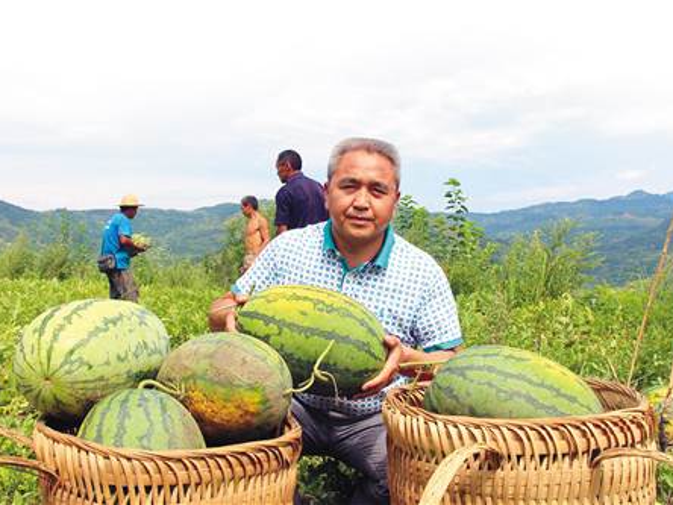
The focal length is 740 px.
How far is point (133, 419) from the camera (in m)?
1.865
